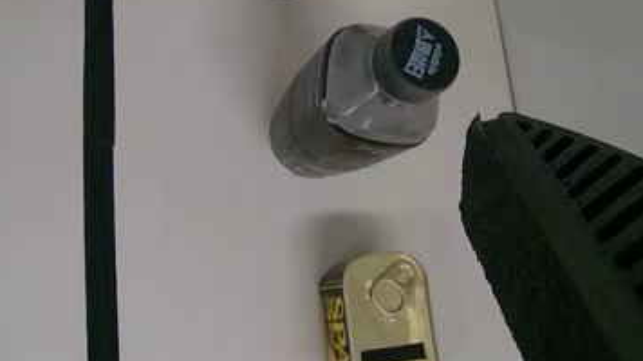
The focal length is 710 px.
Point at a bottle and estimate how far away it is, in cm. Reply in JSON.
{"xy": [362, 105], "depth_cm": 36.3}
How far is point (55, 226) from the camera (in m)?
0.427
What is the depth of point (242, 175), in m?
0.469
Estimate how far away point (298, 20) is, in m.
0.515
